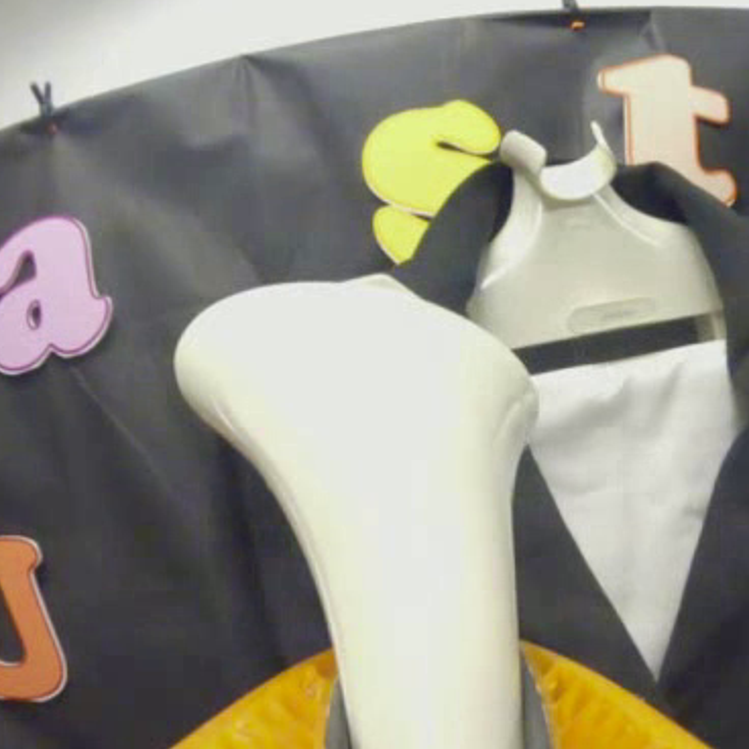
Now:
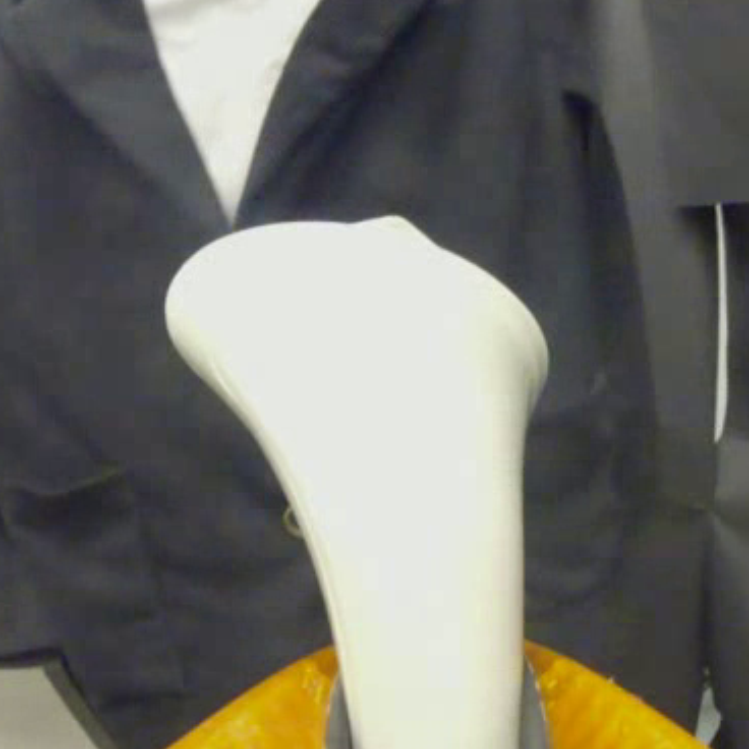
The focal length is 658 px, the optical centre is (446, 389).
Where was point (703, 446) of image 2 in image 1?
out of view
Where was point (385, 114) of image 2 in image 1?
out of view
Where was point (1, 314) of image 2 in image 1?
out of view
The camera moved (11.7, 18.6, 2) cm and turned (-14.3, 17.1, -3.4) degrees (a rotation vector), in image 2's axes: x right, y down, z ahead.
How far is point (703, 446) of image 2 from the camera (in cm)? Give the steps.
Same point in image 1: out of view, so can't triangulate
Depth by eye ≈ 97.0 cm
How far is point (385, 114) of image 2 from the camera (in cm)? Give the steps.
Same point in image 1: out of view, so can't triangulate
Depth by eye ≈ 31.7 cm
